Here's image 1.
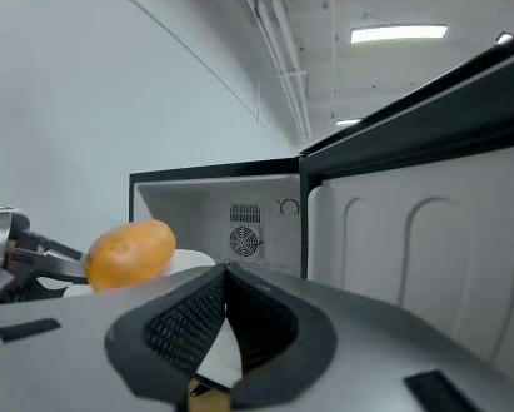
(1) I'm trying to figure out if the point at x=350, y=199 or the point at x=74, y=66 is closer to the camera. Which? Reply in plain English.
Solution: Of the point at x=350, y=199 and the point at x=74, y=66, the shallower in depth is the point at x=350, y=199.
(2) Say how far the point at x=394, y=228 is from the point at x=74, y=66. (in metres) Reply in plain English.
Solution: The distance from the point at x=394, y=228 to the point at x=74, y=66 is 0.833 metres.
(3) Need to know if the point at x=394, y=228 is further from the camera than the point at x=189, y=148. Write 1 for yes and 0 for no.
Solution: 0
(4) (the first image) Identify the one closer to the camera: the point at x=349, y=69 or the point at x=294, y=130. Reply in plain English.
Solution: For the point at x=349, y=69 versus the point at x=294, y=130, closer to the camera is the point at x=349, y=69.
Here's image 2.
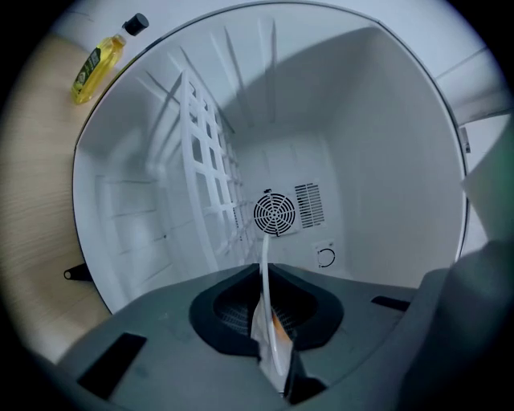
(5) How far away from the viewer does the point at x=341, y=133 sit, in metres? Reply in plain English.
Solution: The z-distance from the camera to the point at x=341, y=133 is 0.158 metres.
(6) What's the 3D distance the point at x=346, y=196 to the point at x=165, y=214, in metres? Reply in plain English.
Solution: The straight-line distance between the point at x=346, y=196 and the point at x=165, y=214 is 0.382 metres.
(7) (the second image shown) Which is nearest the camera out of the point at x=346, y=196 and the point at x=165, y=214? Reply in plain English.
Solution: Of the point at x=346, y=196 and the point at x=165, y=214, the one in front from the camera's view is the point at x=346, y=196.
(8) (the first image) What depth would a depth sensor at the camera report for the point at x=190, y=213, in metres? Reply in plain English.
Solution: The distance from the camera to the point at x=190, y=213 is 0.532 metres.
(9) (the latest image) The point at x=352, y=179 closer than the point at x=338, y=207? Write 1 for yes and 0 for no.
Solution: 1
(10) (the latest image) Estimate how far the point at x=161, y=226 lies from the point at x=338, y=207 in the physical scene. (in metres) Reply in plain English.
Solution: A string stretched from the point at x=338, y=207 to the point at x=161, y=226 would measure 0.378 metres.
